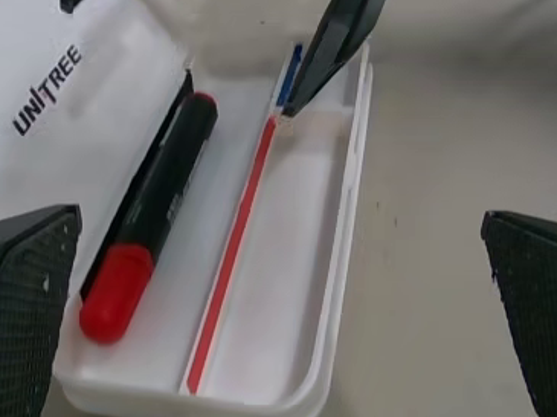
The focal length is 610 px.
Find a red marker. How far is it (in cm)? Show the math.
Position in the image: (124, 275)
Opposite edges: (130, 208), (170, 227)
Apparent span = sqrt((170 - 130)^2 + (227 - 208)^2) = 44 px
Physical span: about 1.6 cm
Depth = focal length * physical span / apparent span = 610 * 1.6 / 44 = 22.2 cm
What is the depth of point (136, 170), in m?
0.247
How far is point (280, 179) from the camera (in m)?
0.247
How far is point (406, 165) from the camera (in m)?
0.247
